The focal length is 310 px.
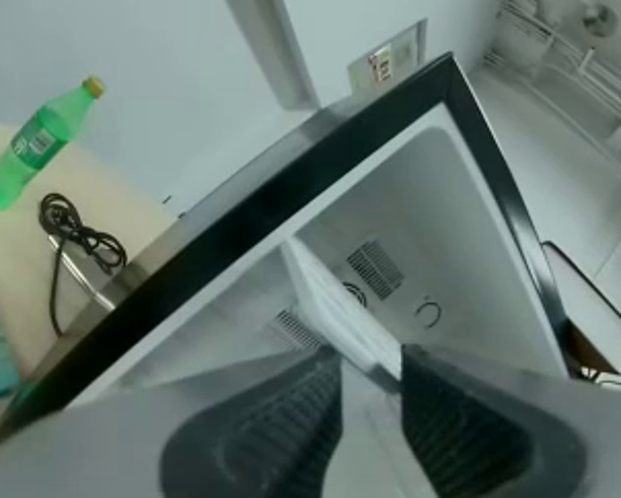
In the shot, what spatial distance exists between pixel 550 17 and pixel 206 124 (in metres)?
1.912

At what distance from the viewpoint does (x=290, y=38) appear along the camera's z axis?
0.966 m

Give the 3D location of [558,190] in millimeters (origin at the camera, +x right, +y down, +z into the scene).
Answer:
(1511, -316, 1500)

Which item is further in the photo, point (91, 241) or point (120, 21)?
point (120, 21)

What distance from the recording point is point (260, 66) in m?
1.115

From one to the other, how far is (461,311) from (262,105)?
3.960 feet

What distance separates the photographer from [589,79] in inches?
45.46

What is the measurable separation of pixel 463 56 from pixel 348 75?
37.68 inches

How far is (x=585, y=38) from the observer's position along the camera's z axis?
100.6 centimetres

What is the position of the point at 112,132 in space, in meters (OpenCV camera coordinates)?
(-0.726, -0.382, 1.007)

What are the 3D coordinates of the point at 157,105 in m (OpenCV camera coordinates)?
(-0.571, -0.489, 1.024)

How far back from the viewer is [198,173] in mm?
1421

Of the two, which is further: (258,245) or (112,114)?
(112,114)

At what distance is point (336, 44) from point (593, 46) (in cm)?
144.3

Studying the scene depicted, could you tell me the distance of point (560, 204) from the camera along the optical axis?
58.53 inches

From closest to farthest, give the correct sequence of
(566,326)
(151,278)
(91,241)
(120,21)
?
(151,278), (566,326), (91,241), (120,21)

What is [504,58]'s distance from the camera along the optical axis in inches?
62.70

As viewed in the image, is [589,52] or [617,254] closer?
[589,52]

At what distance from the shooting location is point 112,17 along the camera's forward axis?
2.274 ft

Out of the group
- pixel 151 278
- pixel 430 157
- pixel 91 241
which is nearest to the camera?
pixel 151 278

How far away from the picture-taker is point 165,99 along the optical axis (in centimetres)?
102.2

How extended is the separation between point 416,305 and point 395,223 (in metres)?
0.135

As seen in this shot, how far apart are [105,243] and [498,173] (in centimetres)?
56.4
